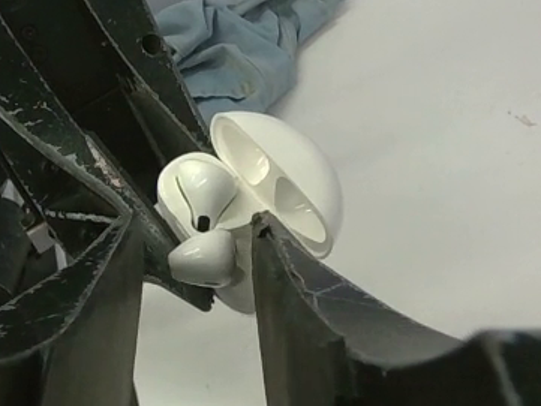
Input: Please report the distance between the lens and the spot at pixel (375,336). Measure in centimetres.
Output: ~7.6 centimetres
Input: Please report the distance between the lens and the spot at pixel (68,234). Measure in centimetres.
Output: ~20.5 centimetres
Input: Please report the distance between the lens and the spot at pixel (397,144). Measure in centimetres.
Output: ~59.5 centimetres
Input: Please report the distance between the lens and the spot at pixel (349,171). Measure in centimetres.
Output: ~58.6 centimetres
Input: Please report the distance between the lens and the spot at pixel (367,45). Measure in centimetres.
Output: ~67.8 centimetres
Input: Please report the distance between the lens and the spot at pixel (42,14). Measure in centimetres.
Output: ~18.9 centimetres
